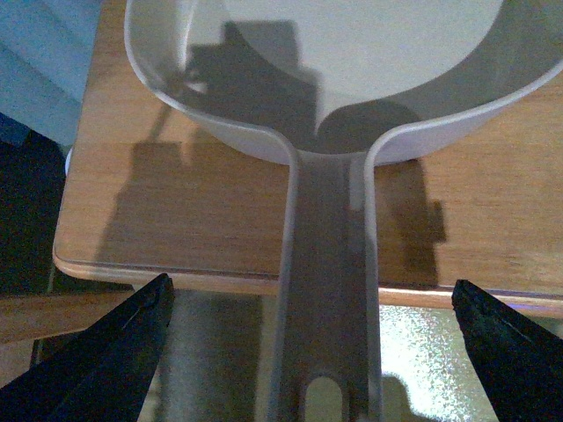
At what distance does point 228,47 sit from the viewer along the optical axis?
0.702ft

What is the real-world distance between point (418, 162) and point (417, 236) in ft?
0.133

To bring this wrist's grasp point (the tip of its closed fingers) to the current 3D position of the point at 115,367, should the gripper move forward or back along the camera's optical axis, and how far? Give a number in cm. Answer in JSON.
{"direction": "back", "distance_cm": 3.0}

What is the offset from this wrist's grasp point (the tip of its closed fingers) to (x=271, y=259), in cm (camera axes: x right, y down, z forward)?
(-1.4, 0.2, 8.8)

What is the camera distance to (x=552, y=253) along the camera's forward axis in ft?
0.560

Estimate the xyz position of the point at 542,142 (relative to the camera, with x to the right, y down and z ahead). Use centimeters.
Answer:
(13.7, -3.8, 18.2)

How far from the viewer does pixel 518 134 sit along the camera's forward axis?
0.607ft

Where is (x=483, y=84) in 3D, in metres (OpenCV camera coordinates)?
(0.110, -0.071, 0.188)

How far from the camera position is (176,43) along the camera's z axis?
0.215 meters

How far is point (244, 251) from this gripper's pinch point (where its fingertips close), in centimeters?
9.6

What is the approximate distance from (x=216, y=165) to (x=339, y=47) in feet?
0.329

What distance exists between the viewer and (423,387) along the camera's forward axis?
652 millimetres

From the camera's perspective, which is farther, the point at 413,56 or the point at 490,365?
the point at 413,56

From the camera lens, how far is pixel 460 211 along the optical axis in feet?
0.596

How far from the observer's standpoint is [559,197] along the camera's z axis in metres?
0.176

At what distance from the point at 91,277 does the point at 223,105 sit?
128 millimetres

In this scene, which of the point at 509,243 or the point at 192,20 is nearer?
the point at 509,243

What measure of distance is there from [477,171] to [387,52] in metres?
0.084

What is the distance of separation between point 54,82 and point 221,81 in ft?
1.399

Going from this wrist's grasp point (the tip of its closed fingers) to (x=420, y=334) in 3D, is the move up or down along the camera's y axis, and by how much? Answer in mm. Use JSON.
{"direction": "down", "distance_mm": 206}

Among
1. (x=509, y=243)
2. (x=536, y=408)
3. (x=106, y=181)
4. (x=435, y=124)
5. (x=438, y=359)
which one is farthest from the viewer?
(x=438, y=359)

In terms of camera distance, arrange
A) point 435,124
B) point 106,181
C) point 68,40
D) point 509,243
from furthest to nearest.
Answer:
1. point 68,40
2. point 106,181
3. point 509,243
4. point 435,124

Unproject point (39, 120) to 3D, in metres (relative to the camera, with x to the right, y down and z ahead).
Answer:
(-0.427, -0.167, 0.613)

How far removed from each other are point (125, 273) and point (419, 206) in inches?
6.57

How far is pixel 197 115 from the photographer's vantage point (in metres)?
0.142

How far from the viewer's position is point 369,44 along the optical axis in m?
0.203

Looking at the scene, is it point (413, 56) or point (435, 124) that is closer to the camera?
point (435, 124)
